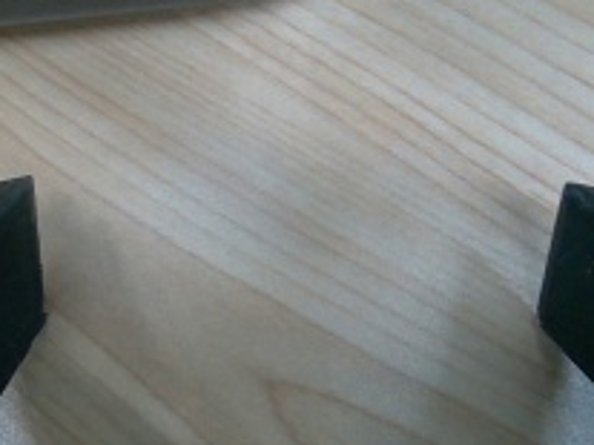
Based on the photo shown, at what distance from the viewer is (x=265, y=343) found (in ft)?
0.33

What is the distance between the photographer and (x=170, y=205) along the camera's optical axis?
0.353ft

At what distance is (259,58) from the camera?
12.3 centimetres

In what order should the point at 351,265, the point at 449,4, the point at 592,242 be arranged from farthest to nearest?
the point at 449,4 → the point at 351,265 → the point at 592,242

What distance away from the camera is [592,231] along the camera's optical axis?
0.270 feet

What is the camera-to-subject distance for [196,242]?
0.10 meters

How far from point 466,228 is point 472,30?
4.6 cm

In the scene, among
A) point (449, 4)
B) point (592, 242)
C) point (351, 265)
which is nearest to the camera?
point (592, 242)

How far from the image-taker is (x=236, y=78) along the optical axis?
0.12 meters

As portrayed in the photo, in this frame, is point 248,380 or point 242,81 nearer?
point 248,380

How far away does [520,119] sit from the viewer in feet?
0.41

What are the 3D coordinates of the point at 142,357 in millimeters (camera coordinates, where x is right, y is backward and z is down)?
(-24, -96, 21)

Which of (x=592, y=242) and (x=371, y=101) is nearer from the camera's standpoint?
(x=592, y=242)

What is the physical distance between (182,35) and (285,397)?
7.3 centimetres

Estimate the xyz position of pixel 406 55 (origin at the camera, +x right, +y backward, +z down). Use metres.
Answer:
(0.022, -0.127, -0.034)

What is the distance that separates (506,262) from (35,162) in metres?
0.08

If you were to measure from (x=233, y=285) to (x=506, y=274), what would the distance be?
0.05 meters

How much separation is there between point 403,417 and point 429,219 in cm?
3.4

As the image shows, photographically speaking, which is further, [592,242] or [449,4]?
[449,4]

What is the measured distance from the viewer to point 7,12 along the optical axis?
117mm

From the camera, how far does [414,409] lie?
9.8 centimetres

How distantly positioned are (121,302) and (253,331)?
0.071 feet

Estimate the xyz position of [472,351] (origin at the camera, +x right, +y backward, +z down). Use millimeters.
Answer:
(27, -103, 20)
